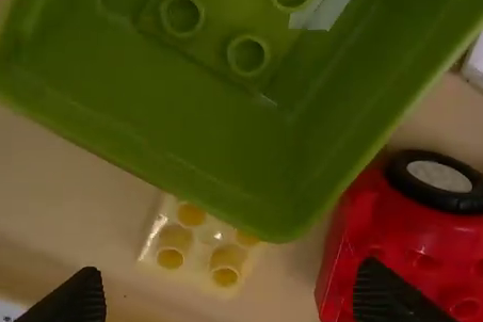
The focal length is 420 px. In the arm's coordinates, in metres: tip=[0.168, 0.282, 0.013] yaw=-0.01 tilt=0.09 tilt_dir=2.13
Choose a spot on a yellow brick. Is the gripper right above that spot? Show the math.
Yellow brick: at (197, 248)
Where the gripper would land: (234, 186)
Error right in the image: about -0.012 m
Error up in the image: about -0.017 m
Image right, in the arm's axes = (cos(yaw), sin(yaw)) = (cos(-0.01), sin(-0.01)) = (1.000, -0.010)
Image up, in the arm's axes = (-sin(yaw), cos(yaw)) = (0.010, 1.000)
Move = error right * image right + error up * image up = -0.012 * (1.000, -0.010) + (-0.017) * (0.010, 1.000) = (-0.012, -0.017) m
Target = tip + move = (0.168, 0.282) + (-0.012, -0.017) = (0.156, 0.265) m
Length of the move = sqrt((-0.012)^2 + (-0.017)^2) = 0.021 m
Lined up (within 0.02 m)? 0.021 >= 0.02, so no
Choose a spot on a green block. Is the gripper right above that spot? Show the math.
Green block: at (227, 35)
Where the gripper would land: (234, 186)
Error right in the image: about -0.001 m
Error up in the image: about 0.053 m
Image right, in the arm's axes = (cos(yaw), sin(yaw)) = (cos(-0.01), sin(-0.01)) = (1.000, -0.010)
Image up, in the arm's axes = (-sin(yaw), cos(yaw)) = (0.010, 1.000)
Move = error right * image right + error up * image up = -0.001 * (1.000, -0.010) + 0.053 * (0.010, 1.000) = (0.000, 0.053) m
Target = tip + move = (0.168, 0.282) + (0.000, 0.053) = (0.168, 0.335) m
Length of the move = sqrt(0.000^2 + 0.053^2) = 0.053 m
Lined up (within 0.02 m)? 0.053 >= 0.02, so no
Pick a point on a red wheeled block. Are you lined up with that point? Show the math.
Red wheeled block: at (440, 248)
Where the gripper would land: (234, 186)
Error right in the image: about 0.057 m
Error up in the image: about -0.004 m
Image right, in the arm's axes = (cos(yaw), sin(yaw)) = (cos(-0.01), sin(-0.01)) = (1.000, -0.010)
Image up, in the arm's axes = (-sin(yaw), cos(yaw)) = (0.010, 1.000)
Move = error right * image right + error up * image up = 0.057 * (1.000, -0.010) + (-0.004) * (0.010, 1.000) = (0.057, -0.005) m
Target = tip + move = (0.168, 0.282) + (0.057, -0.005) = (0.225, 0.277) m
Length of the move = sqrt(0.057^2 + (-0.005)^2) = 0.057 m
Lined up (within 0.02 m)? 0.057 >= 0.02, so no
